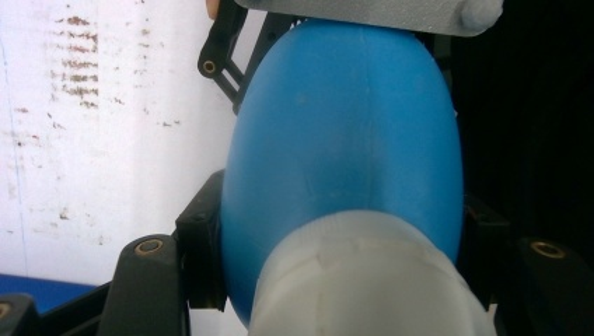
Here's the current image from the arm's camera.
Operator: Do you have the white cap in sight?
Robot: yes
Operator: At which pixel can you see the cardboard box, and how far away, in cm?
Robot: cardboard box not found
